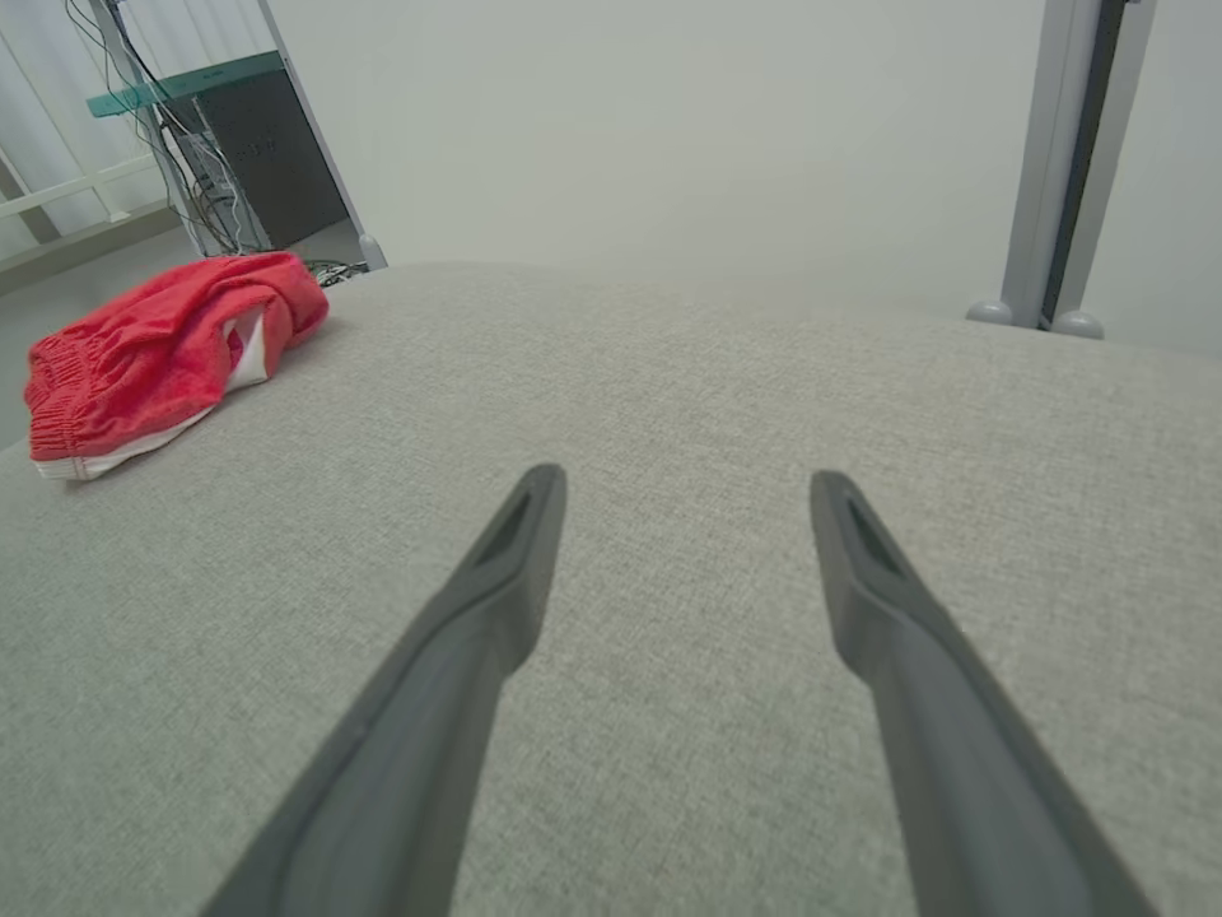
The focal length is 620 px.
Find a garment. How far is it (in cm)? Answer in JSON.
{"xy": [158, 358], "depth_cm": 31.6}
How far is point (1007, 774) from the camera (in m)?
0.061
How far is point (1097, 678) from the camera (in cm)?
14.5
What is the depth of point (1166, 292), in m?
0.480
